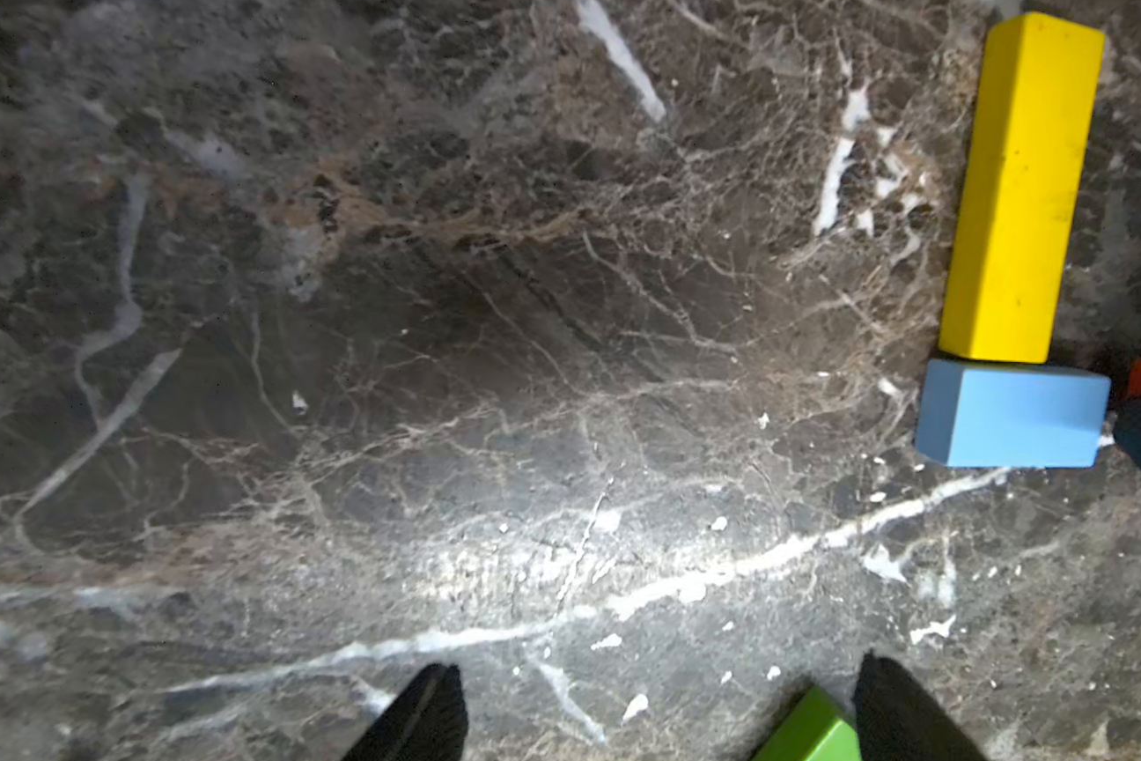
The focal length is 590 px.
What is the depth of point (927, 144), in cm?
17.2
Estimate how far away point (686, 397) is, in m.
0.16
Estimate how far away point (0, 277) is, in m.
0.12
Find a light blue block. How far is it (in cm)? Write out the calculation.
Location: (997, 415)
Edge pixels: (1009, 466), (1016, 365)
Size in pixels = √((1016 - 1009)² + (466 - 365)²) = 101 px
True size ≈ 2.9 cm
Distance from the camera = focal length · true size / size in pixels = 590 · 2.9 / 101 = 16.9 cm
